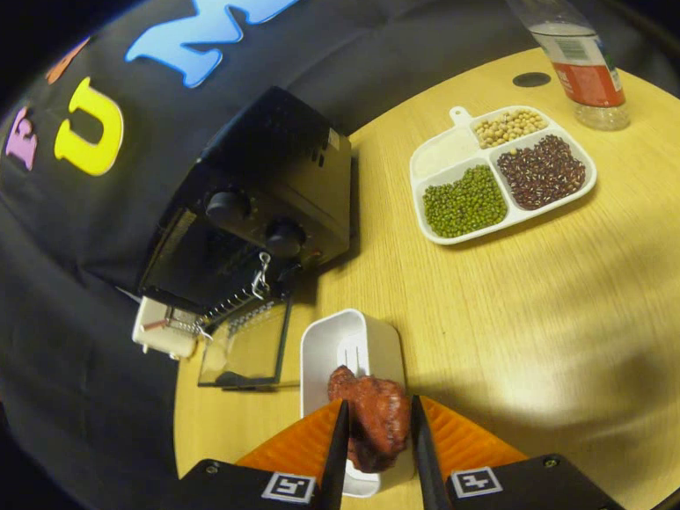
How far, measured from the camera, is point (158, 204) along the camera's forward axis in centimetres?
62.3

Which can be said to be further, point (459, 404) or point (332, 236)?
point (332, 236)

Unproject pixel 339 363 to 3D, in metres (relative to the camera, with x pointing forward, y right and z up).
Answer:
(0.222, -0.002, -0.104)

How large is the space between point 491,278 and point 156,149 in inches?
26.94

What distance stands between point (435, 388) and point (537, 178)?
183 mm

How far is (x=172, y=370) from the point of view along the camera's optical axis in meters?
0.906

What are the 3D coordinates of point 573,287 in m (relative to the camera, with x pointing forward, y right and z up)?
(0.123, 0.137, -0.018)

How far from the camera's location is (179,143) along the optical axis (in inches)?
19.40

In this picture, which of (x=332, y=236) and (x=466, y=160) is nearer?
(x=466, y=160)

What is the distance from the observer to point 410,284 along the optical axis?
22.2 cm

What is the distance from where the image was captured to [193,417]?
50.8 centimetres

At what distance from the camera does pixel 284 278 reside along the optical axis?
30.8cm

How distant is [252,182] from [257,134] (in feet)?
0.250

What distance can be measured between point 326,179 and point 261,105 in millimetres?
135

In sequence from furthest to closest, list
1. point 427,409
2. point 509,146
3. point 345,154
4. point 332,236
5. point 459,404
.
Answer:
point 345,154 > point 332,236 > point 509,146 > point 459,404 > point 427,409

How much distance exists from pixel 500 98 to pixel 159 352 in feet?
4.117

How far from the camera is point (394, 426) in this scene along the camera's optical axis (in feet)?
0.334

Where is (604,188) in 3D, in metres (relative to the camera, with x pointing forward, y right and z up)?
(0.123, 0.177, 0.060)

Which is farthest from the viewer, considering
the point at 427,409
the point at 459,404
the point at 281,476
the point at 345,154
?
the point at 345,154

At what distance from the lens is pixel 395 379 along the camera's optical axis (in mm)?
173

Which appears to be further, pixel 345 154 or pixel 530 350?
pixel 345 154

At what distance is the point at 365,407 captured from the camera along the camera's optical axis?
0.119 m

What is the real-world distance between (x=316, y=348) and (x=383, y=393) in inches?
4.40
